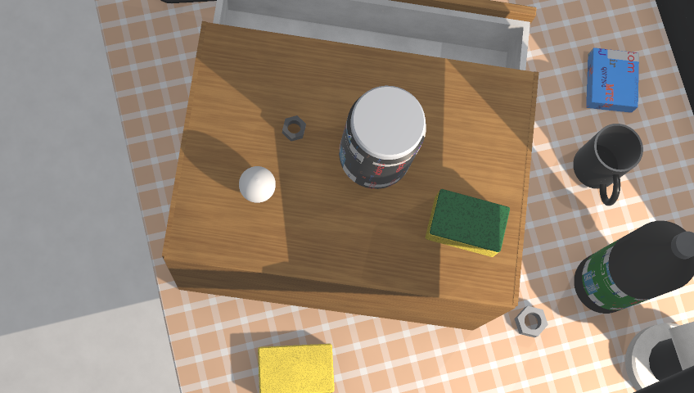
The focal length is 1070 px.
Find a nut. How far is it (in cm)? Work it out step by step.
Location: (538, 316)
Edges: (526, 306), (536, 336)
Apparent size = √((536 − 526)² + (336 − 306)²) = 32 px
Actual size ≈ 4.3 cm
Distance from the camera = focal length × actual size / apparent size = 1070 × 4.3 / 32 = 143.8 cm
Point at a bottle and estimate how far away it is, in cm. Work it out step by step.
Location: (636, 268)
Edges: (624, 236), (648, 298)
Apparent size = √((648 − 624)² + (298 − 236)²) = 66 px
Actual size ≈ 8.6 cm
Distance from the camera = focal length × actual size / apparent size = 1070 × 8.6 / 66 = 139.4 cm
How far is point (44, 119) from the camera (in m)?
2.395
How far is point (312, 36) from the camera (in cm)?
144.7
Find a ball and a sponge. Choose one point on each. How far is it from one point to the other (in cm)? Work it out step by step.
Ball: at (257, 184), depth ≈ 122.7 cm
Sponge: at (296, 368), depth ≈ 144.7 cm
Offset in the image plane ≈ 24.9 cm
Depth offset = 144.7 − 122.7 = 22.0 cm
Distance = √(offset in the image plane² + depth offset²) = √(24.9² + 22.0²) = 33.2 cm
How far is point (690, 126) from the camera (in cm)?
160.6
